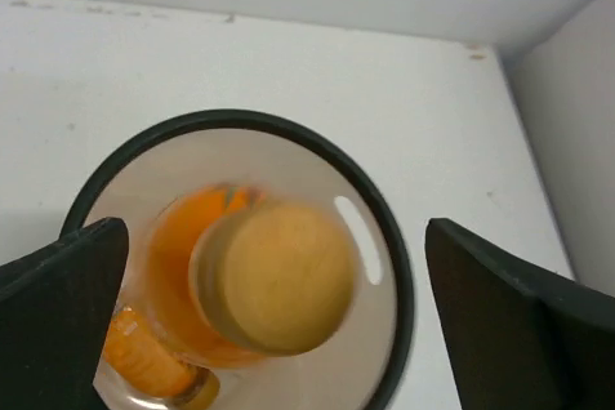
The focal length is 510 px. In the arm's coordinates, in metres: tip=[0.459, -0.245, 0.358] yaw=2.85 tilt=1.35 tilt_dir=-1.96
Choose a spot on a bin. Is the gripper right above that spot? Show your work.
Bin: at (395, 244)
Where the gripper would land: (135, 351)
Error right in the picture ≈ 0.119 m
Error up in the picture ≈ 0.043 m
Picture right, in the arm's axes = (cos(yaw), sin(yaw)) = (cos(2.85), sin(2.85)) = (-0.958, 0.287)
Picture up, in the arm's axes = (-sin(yaw), cos(yaw)) = (-0.287, -0.958)
Move = error right × picture right + error up × picture up = 0.119 × (-0.958, 0.287) + 0.043 × (-0.287, -0.958) = (-0.126, -0.007) m
Goal = tip + move = (0.459, -0.245) + (-0.126, -0.007) = (0.333, -0.252) m
Distance to move = √((-0.126)² + (-0.007)²) = 0.126 m
Lined up (within 0.02 m)? 0.126 ≥ 0.02, so no
